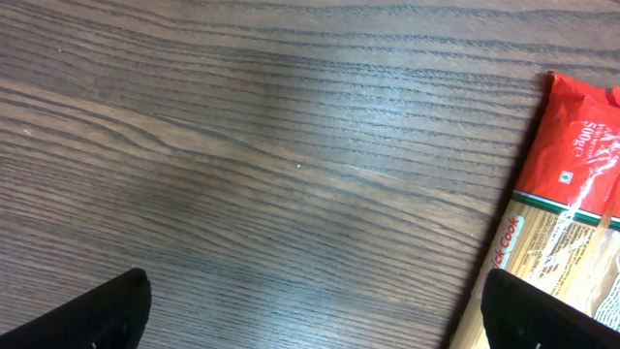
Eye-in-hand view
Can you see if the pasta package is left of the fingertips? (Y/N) N
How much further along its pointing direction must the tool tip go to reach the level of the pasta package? 6.3 centimeters
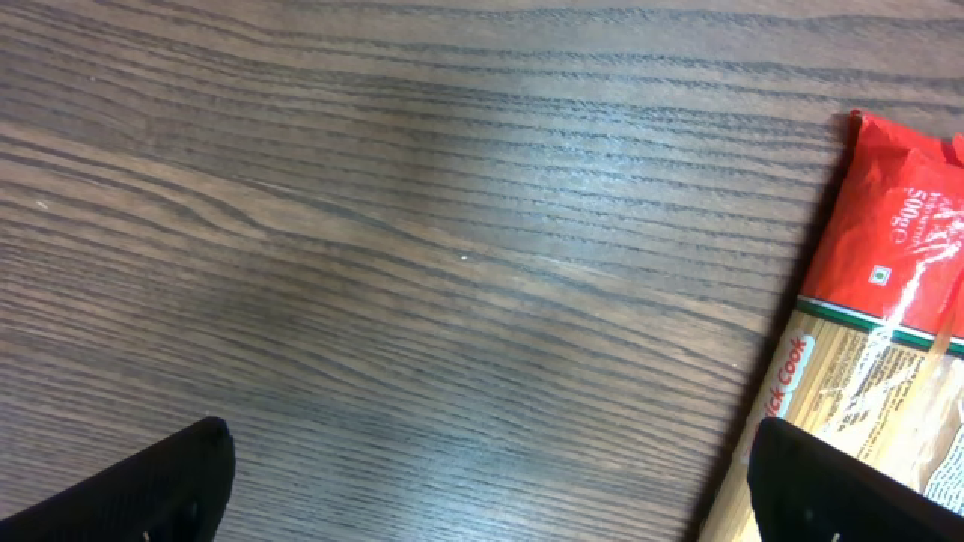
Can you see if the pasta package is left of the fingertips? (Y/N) N
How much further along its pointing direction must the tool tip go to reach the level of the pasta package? 6.3 centimeters
